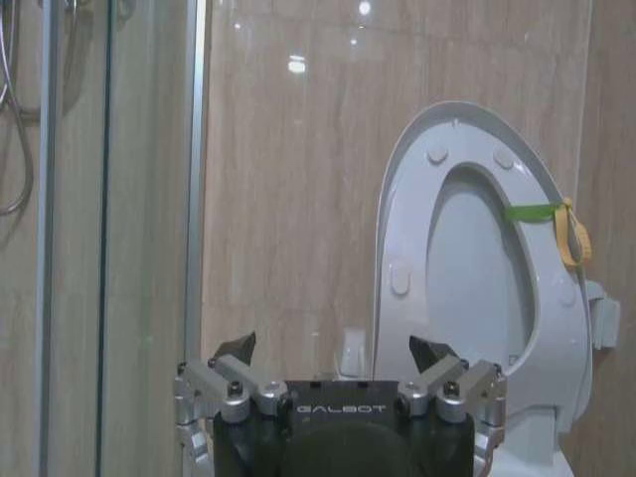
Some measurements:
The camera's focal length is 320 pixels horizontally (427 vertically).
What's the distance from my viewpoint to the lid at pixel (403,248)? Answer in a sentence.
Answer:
Looking through the camera, the lid at pixel (403,248) is about 0.572 m away.
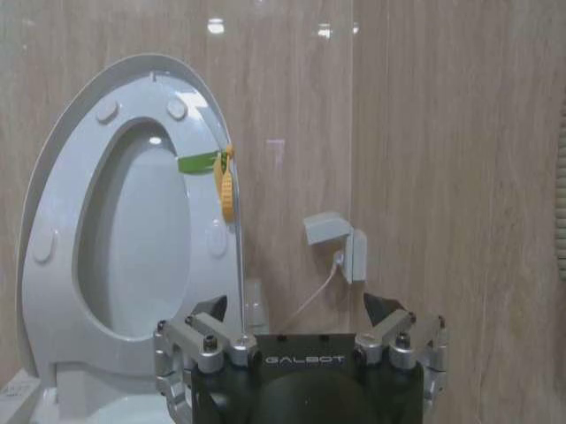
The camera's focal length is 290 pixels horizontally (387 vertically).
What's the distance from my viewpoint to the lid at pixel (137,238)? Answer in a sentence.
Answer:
Looking through the camera, the lid at pixel (137,238) is about 0.557 m away.
